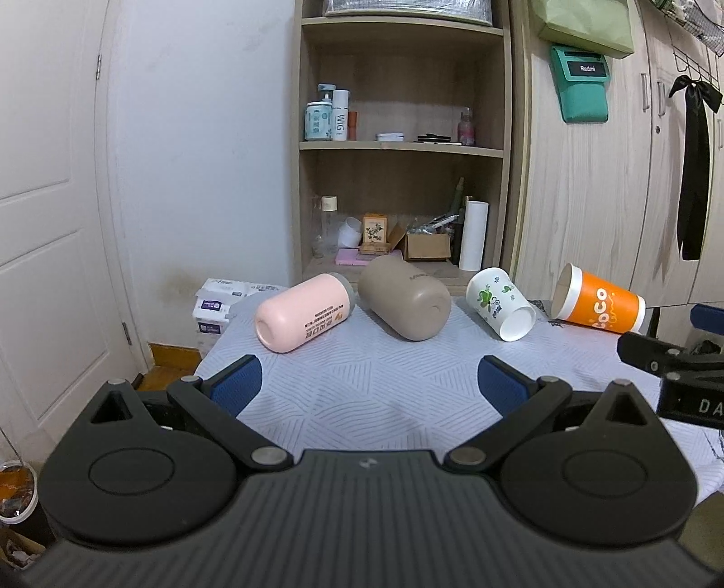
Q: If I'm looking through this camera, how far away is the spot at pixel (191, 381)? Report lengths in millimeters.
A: 97
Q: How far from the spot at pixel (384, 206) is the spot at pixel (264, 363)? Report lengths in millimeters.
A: 765
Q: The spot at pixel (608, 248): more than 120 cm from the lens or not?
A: nope
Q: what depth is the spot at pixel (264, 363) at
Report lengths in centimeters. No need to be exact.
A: 33
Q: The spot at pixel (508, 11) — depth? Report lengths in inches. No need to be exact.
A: 21
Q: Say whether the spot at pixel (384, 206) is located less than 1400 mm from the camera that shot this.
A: yep
